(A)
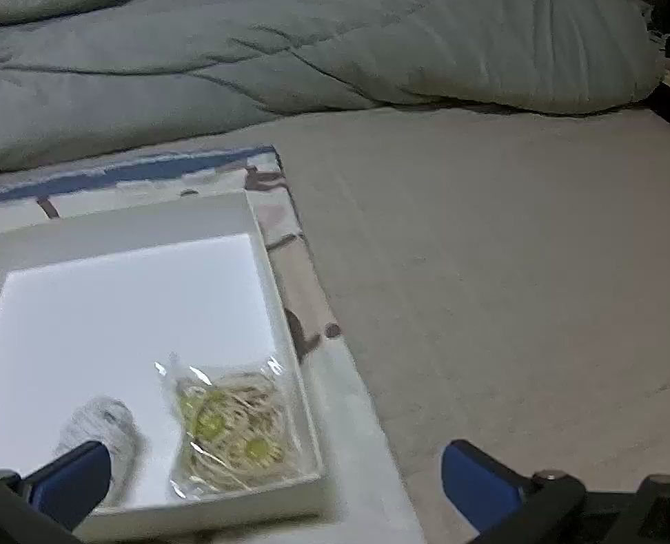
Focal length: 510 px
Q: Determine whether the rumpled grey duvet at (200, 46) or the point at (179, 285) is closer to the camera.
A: the point at (179, 285)
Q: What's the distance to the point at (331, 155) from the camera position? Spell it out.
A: twenty-seven inches
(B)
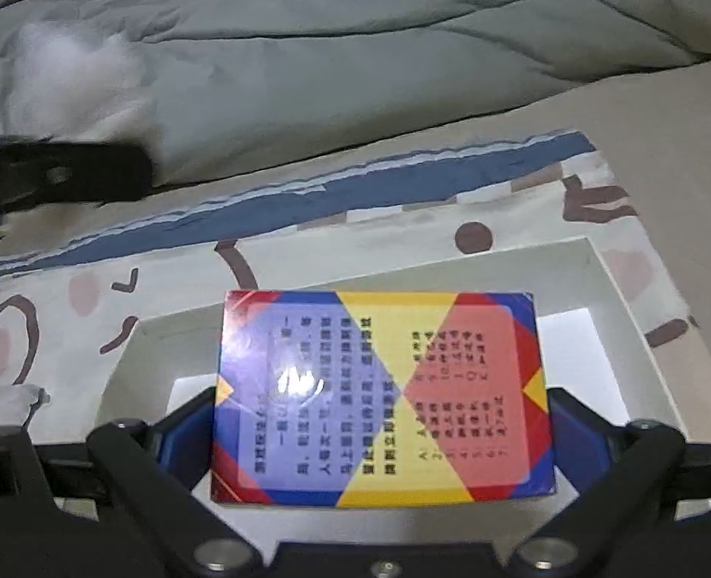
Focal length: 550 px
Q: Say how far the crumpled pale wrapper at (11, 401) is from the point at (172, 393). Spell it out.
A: six inches
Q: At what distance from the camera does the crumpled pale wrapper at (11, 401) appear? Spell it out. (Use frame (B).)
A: fourteen inches
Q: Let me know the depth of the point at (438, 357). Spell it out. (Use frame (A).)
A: sixteen inches
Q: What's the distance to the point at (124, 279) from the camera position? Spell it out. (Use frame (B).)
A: sixteen inches
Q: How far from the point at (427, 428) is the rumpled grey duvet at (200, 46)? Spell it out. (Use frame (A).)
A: twenty-five inches
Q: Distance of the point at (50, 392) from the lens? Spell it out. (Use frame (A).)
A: fourteen inches
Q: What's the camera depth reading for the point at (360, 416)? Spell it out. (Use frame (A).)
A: thirteen inches
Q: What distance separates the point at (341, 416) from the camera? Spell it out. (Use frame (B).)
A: five inches
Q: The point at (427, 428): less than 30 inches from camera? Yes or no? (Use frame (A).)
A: yes
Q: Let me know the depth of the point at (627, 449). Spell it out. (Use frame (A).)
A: thirteen inches
